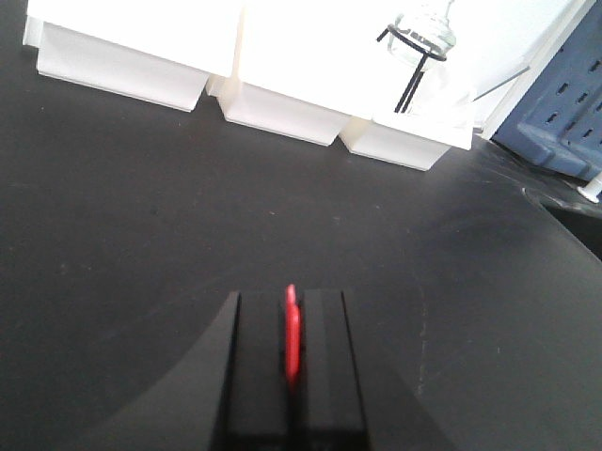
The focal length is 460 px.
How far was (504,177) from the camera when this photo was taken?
74.7 centimetres

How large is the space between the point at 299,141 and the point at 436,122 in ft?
0.668

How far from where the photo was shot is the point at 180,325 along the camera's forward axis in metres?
0.247

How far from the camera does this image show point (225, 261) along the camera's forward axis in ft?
0.987

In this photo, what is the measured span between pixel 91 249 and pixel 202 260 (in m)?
0.065

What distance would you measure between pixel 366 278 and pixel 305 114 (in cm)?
19.3

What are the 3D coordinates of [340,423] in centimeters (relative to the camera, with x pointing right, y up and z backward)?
(0.8, -3.6, -7.7)

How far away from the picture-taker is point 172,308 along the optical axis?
0.254 m

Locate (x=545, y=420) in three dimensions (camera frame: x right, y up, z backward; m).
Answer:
(0.176, -0.147, -0.319)

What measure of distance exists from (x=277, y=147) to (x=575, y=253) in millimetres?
434

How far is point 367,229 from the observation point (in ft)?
1.367

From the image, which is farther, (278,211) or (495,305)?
(495,305)

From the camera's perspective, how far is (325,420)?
77 millimetres

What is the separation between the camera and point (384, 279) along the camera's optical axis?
0.367 metres

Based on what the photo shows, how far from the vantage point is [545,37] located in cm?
80.2

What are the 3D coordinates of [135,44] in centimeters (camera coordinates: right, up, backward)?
(-11.7, 12.4, -35.7)

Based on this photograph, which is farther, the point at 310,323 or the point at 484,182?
the point at 484,182

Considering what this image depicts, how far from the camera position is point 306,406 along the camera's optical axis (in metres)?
0.080

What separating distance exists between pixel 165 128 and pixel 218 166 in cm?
5.8

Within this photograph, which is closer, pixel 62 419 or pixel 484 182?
pixel 62 419

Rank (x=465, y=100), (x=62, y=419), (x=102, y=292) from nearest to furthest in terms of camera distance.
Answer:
(x=62, y=419), (x=102, y=292), (x=465, y=100)

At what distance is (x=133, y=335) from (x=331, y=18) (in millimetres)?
457

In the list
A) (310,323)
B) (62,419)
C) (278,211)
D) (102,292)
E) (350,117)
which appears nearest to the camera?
(310,323)
